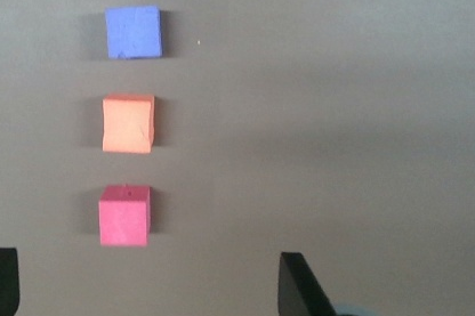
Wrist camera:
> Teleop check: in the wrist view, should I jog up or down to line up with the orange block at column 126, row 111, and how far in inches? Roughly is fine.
up 1 in
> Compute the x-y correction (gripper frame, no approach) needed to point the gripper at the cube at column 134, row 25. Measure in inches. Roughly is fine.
left 2 in, up 5 in
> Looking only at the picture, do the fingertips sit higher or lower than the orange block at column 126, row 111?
lower
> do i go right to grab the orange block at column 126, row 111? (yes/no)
no
